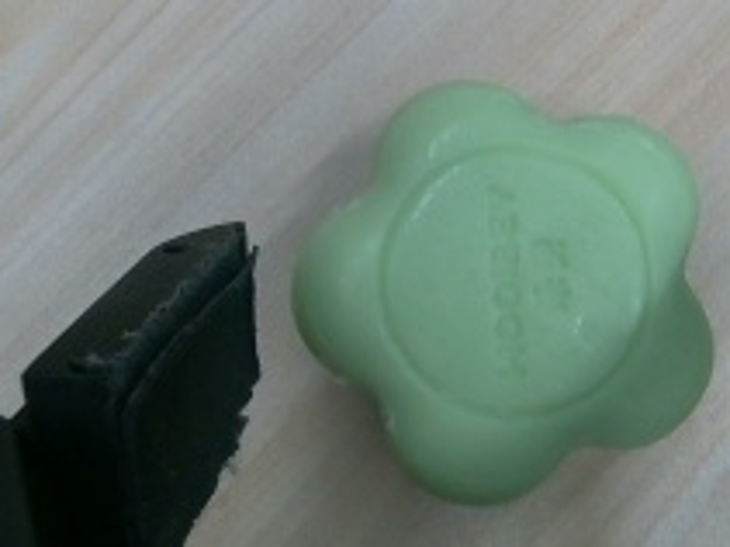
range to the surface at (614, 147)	0.106 meters
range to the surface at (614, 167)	0.104 meters
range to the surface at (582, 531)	0.135 meters
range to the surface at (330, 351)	0.110 meters
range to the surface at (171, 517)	0.076 meters
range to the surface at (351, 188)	0.144 meters
